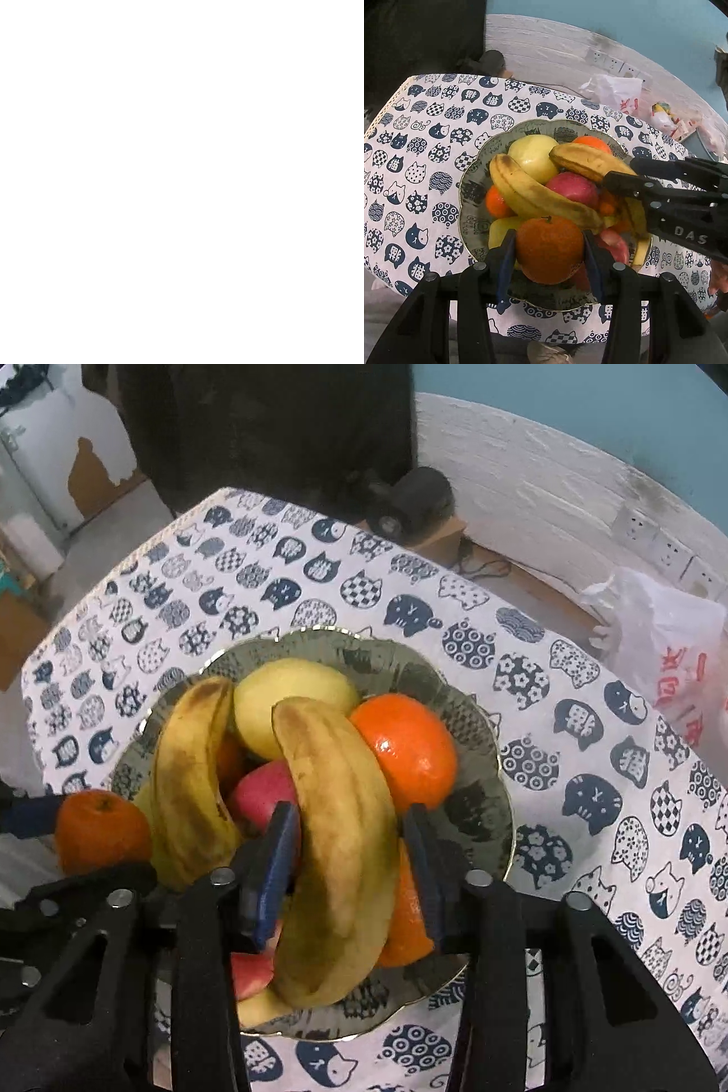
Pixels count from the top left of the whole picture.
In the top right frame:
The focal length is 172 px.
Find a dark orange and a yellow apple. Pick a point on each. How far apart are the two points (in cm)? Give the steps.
Dark orange: pixel (549, 249), depth ≈ 9.3 cm
Yellow apple: pixel (532, 156), depth ≈ 19.4 cm
Gap across the image ≈ 7.3 cm
Depth gap = 19.4 - 9.3 = 10.1 cm
Distance = sqrt(gap across the image^2 + depth gap^2) = sqrt(7.3^2 + 10.1^2) = 12.5 cm
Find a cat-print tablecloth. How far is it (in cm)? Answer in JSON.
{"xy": [409, 167], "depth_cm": 21.1}
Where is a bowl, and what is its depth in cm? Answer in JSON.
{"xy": [465, 196], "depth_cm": 17.8}
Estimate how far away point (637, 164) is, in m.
0.164
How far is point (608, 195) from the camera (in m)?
0.176
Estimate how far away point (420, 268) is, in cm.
15.4
